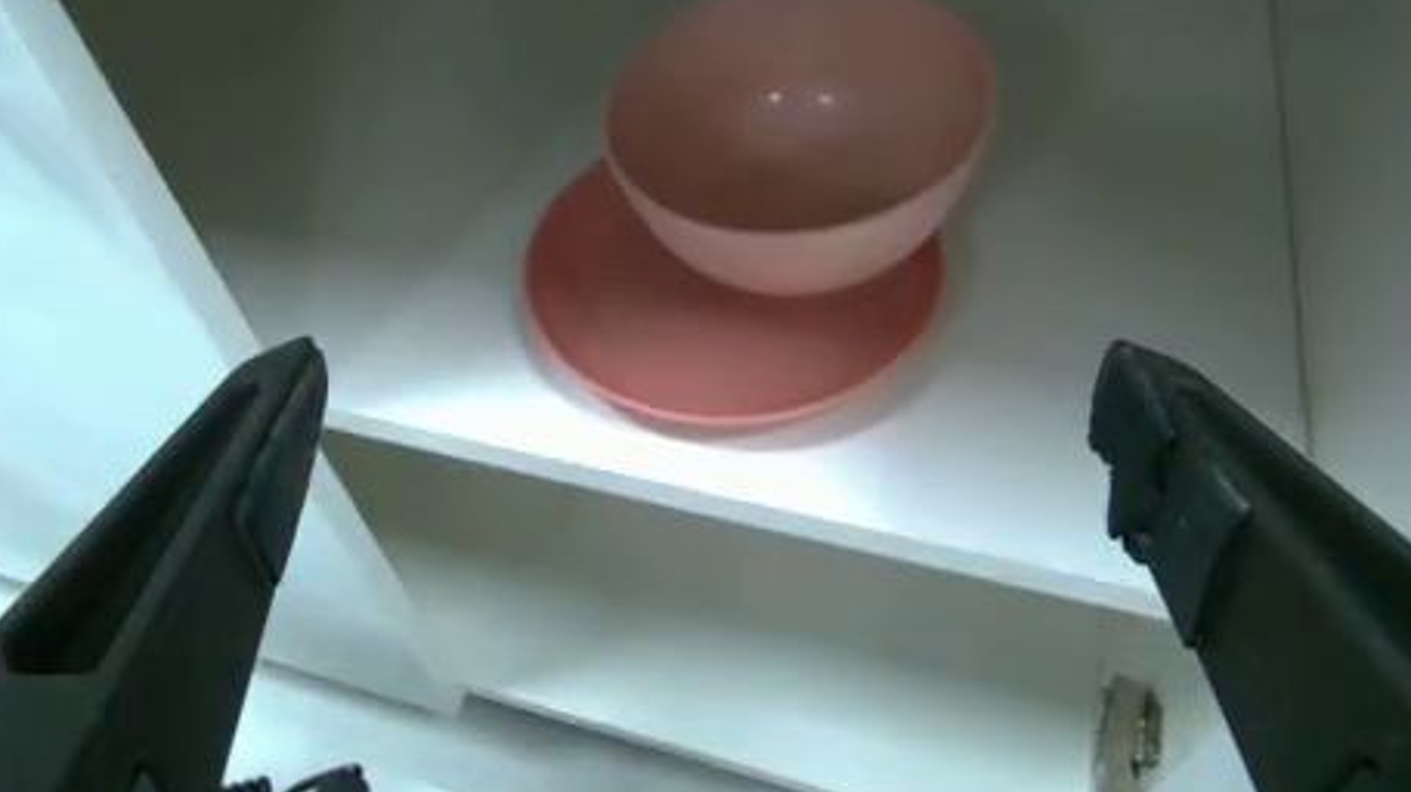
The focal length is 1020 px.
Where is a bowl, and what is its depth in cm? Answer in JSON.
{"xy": [796, 119], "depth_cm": 42.1}
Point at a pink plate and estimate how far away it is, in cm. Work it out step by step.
Location: (694, 351)
Endpoints: (526, 270), (904, 353)
Apparent size = √((904 − 526)² + (353 − 270)²) = 387 px
Physical size ≈ 15.6 cm
Depth = focal length × physical size / apparent size = 1020 × 15.6 / 387 = 41.1 cm
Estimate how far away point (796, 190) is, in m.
0.433
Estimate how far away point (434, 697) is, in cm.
62.4
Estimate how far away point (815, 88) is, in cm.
41.4
